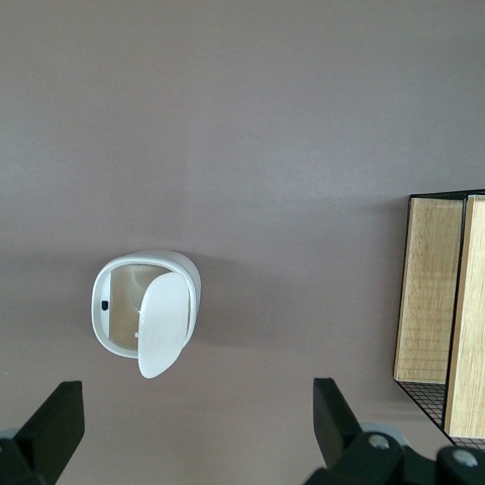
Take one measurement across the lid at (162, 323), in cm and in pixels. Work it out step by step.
True size ≈ 11.9 cm
Edges: (159, 374), (167, 273)
Size in pixels = √((167 - 159)² + (374 - 273)²) = 101 px
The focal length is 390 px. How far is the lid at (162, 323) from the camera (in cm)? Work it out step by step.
Distance = focal length · true size / size in pixels = 390 · 11.9 / 101 = 46.0 cm
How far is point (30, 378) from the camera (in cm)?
65.5
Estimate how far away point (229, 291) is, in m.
0.631
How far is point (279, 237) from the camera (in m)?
0.620
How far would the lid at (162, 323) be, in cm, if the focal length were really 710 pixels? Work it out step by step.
Distance = focal length · true size / size in pixels = 710 · 11.9 / 101 = 83.7 cm
